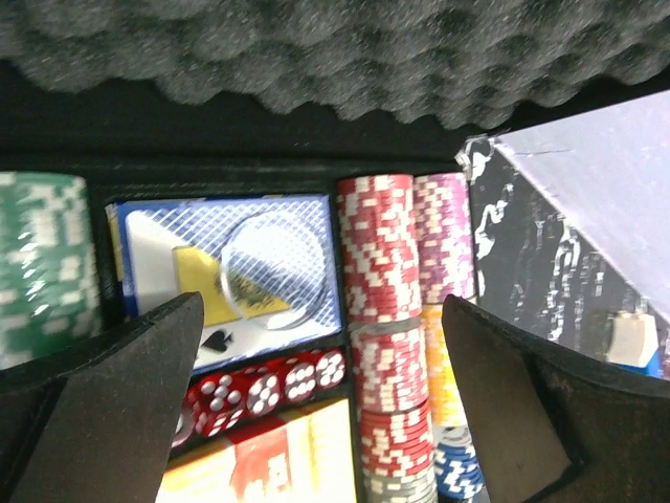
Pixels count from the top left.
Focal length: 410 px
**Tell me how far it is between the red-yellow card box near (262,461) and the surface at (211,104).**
Close to 14.1 cm.

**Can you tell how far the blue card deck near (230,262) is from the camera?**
16.2 cm or so.

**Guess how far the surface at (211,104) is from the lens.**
Roughly 14.1 cm.

